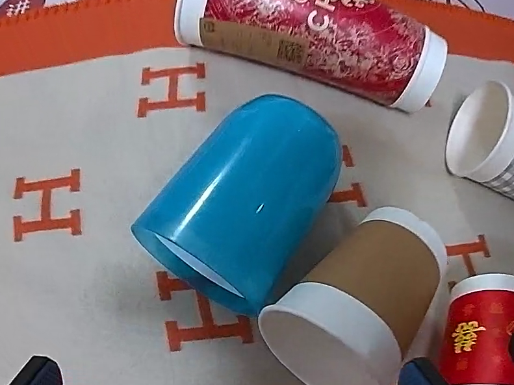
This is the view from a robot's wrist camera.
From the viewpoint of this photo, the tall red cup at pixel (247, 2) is 20.2 centimetres away.
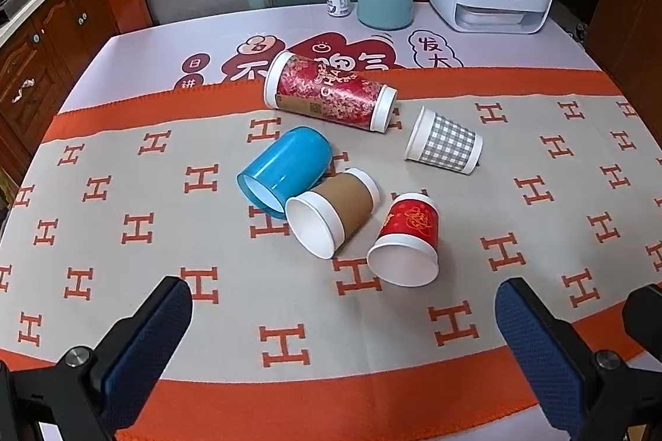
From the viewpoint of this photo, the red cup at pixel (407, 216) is 34.5 centimetres away.
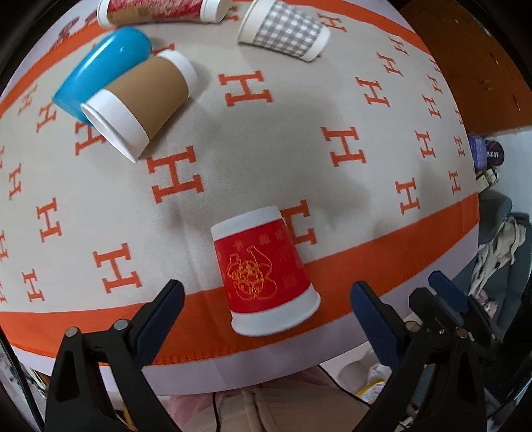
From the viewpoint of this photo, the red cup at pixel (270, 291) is 12.0 centimetres away.
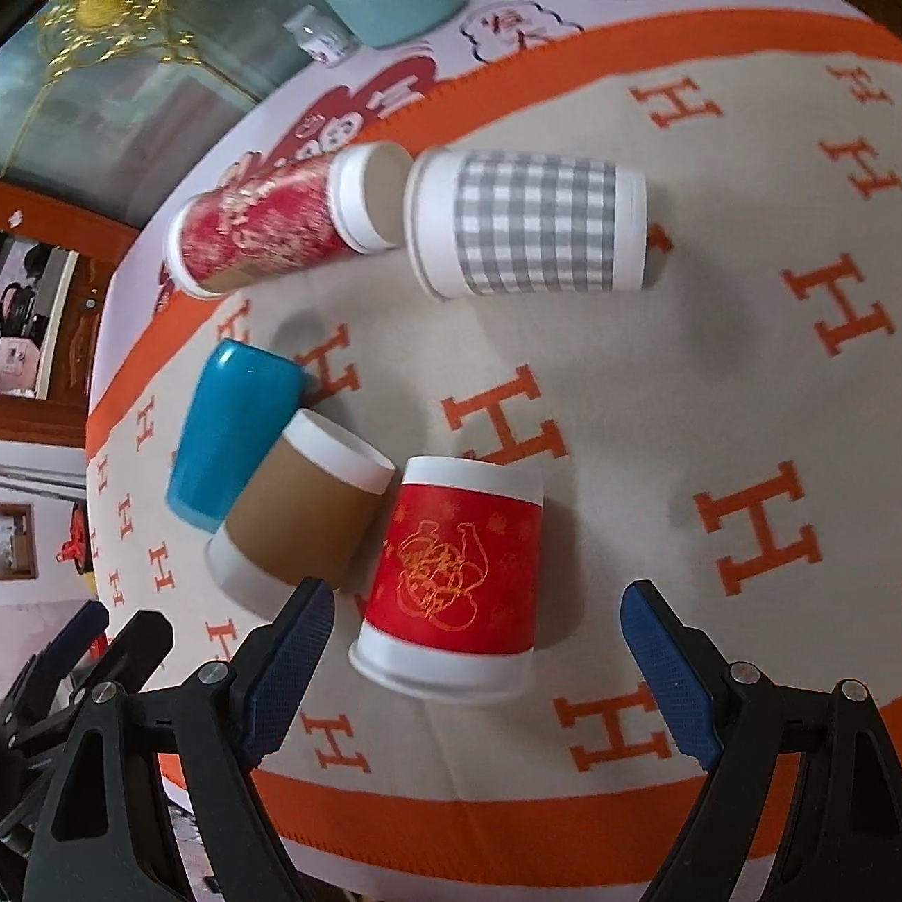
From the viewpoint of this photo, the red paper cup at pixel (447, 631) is 12.5 centimetres away.
